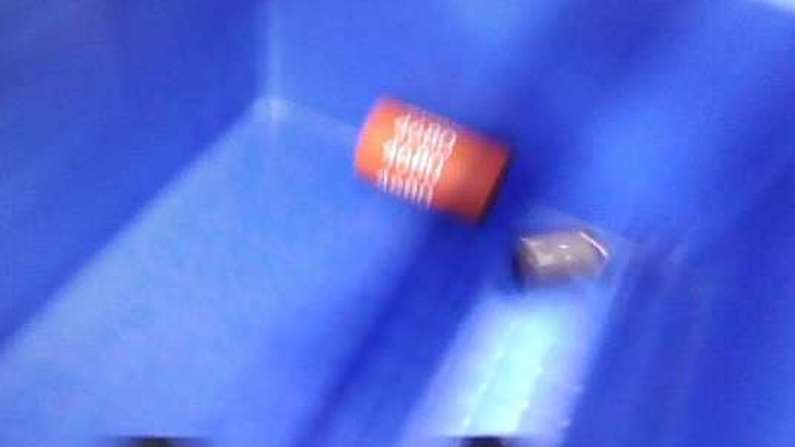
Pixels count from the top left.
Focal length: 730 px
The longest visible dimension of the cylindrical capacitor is 3.3 inches.
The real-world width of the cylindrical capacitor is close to 1.9 inches.
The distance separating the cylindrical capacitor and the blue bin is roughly 7.9 inches.
